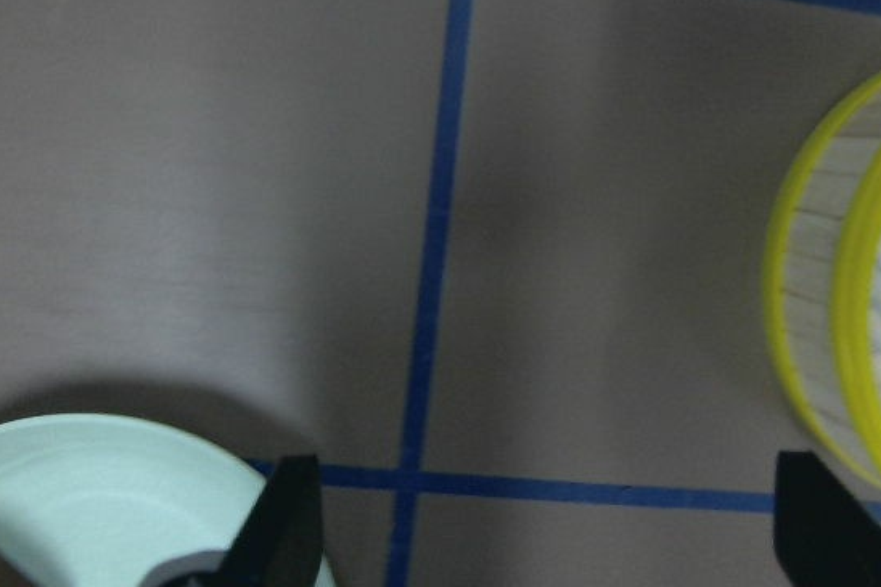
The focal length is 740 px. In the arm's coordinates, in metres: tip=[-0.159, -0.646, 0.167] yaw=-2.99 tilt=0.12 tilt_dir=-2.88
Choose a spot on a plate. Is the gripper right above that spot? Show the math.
Plate: pixel (89, 499)
Spot straight below the gripper: (467, 298)
Error right in the picture ≈ -0.163 m
Error up in the picture ≈ -0.080 m
Picture right, in the arm's axes = (cos(yaw), sin(yaw)) = (cos(-2.99), sin(-2.99)) = (-0.989, -0.151)
Picture up, in the arm's axes = (-sin(yaw), cos(yaw)) = (0.151, -0.989)
Move = error right · picture right + error up · picture up = -0.163 · (-0.989, -0.151) + (-0.080) · (0.151, -0.989) = (0.149, 0.104) m
Goal = tip + move = (-0.159, -0.646) + (0.149, 0.104) = (-0.010, -0.542) m
Length of the move = √(0.149² + 0.104²) = 0.182 m
Lined up (within 0.02 m)? 0.182 ≥ 0.02, so no
